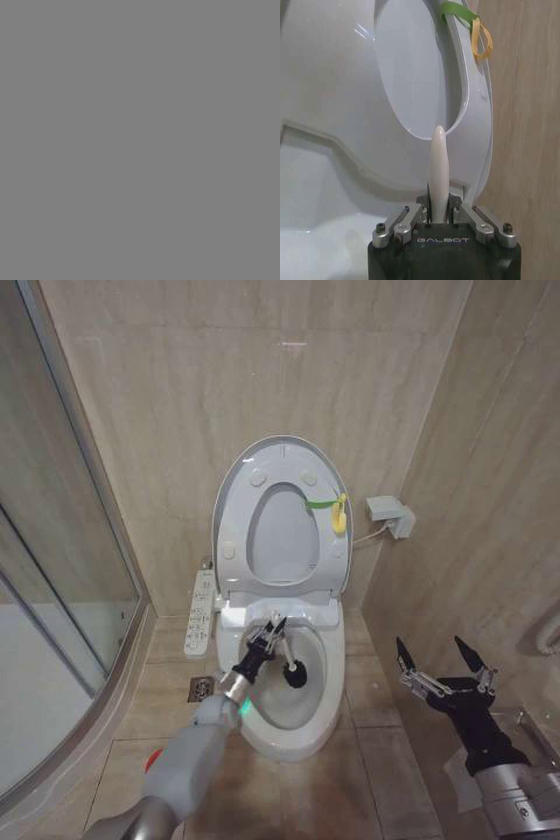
is the lid at x=318, y=93 further away than 400 millimetres from cam
(a) No (b) Yes
Answer: (a) No
Please estimate how far the lid at x=318, y=93 lies from the spot at x=433, y=191.
(a) 160 millimetres (b) 278 millimetres
Answer: (a) 160 millimetres
distance from camera to the spot at x=456, y=152?
(a) 350 millimetres (b) 606 millimetres (c) 1049 millimetres
Answer: (a) 350 millimetres
The spot at x=285, y=68 and the spot at x=369, y=57: which one is nearer to the camera?
(a) the spot at x=369, y=57 (b) the spot at x=285, y=68
Answer: (b) the spot at x=285, y=68
How far away from the viewer does the spot at x=433, y=191 sit?
(a) 23 millimetres (b) 176 millimetres (c) 45 millimetres (d) 89 millimetres
Answer: (b) 176 millimetres
Camera-to-spot at x=461, y=192 range?
(a) 567 millimetres (b) 395 millimetres (c) 275 millimetres (d) 191 millimetres
Answer: (b) 395 millimetres
Compute the norm of the vector from the spot at x=369, y=57 to the spot at x=396, y=18.
(a) 163 millimetres (b) 246 millimetres
Answer: (a) 163 millimetres
Depth of the spot at x=452, y=130 from the viewer?
(a) 154 millimetres (b) 336 millimetres (c) 731 millimetres (d) 71 millimetres
Answer: (b) 336 millimetres
